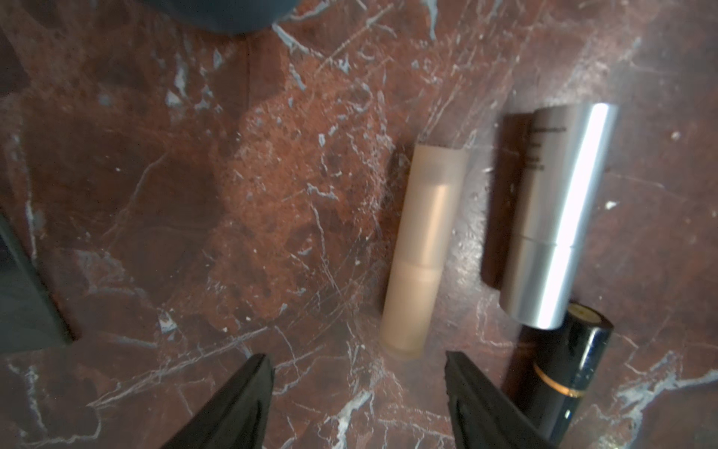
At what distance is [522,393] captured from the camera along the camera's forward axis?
0.127 m

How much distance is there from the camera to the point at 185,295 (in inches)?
5.16

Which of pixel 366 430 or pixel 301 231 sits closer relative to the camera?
pixel 301 231

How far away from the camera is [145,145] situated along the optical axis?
11.0cm

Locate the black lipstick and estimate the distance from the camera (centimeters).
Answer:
[567, 373], 10.6 centimeters

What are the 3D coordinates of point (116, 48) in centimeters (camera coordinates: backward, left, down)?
(-10.0, 9.6, -6.6)

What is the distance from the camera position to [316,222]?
4.52 inches

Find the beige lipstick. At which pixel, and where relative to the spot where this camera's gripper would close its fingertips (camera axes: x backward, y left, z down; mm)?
(423, 249), offset (-1, -25, -41)

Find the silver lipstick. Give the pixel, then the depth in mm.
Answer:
(555,217), 87 mm

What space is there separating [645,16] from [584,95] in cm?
2.7

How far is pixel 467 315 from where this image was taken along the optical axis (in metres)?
0.123

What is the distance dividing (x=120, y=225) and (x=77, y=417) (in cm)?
14.1

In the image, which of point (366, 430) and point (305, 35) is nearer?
point (305, 35)

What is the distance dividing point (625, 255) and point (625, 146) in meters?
0.044

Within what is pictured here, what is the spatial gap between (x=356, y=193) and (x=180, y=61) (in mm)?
86

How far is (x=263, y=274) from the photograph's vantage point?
0.407 ft

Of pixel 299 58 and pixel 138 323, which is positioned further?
pixel 138 323

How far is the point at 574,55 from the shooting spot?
0.090m

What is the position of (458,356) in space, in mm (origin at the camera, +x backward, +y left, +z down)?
(-90, -36, 45)

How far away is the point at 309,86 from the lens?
0.099 meters
